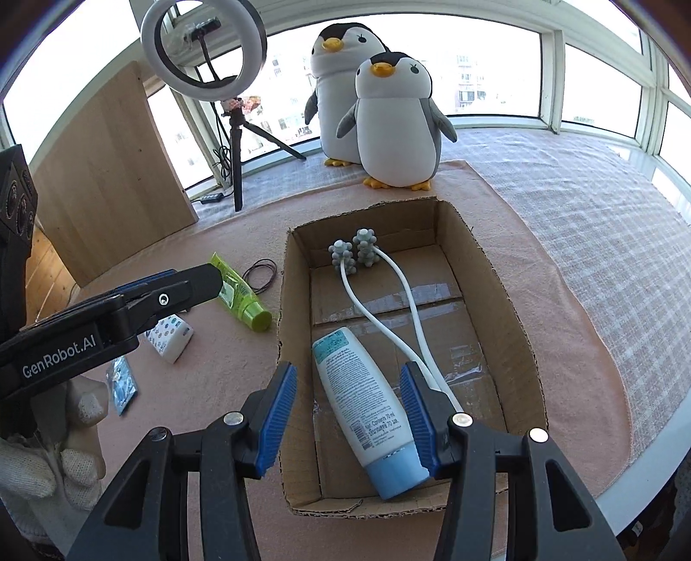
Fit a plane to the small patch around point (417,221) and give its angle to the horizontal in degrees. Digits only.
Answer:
88
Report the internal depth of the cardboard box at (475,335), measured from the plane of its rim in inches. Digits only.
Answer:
2.3
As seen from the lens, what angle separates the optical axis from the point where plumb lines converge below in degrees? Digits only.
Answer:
41
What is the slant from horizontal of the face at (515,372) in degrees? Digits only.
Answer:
80
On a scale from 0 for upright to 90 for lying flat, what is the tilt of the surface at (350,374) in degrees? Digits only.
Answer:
85
